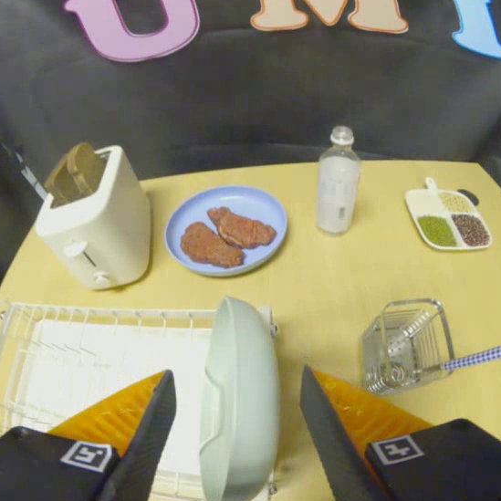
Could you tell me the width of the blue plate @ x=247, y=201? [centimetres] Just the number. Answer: 21.0
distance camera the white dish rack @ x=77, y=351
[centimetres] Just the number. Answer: 39.7
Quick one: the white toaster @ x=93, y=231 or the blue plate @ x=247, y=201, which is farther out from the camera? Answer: blue plate
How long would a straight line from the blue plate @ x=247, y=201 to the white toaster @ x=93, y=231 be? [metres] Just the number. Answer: 0.290
